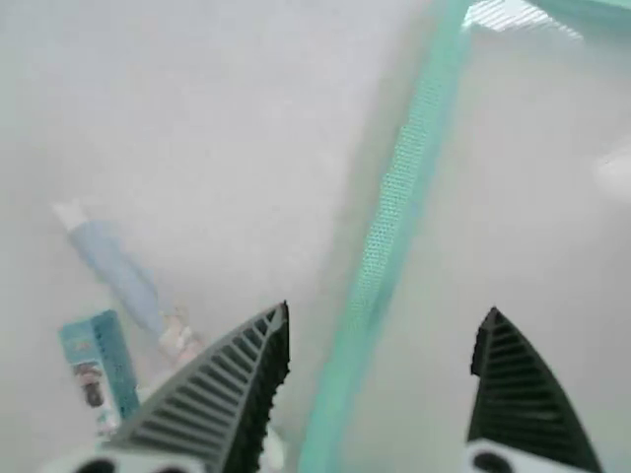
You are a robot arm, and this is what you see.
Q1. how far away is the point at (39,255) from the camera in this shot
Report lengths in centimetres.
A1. 20.4cm.

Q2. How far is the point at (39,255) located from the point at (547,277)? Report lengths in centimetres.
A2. 21.8cm.

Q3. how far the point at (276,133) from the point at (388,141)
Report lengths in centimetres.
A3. 4.6cm.

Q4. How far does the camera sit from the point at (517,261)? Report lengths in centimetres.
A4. 17.4cm.

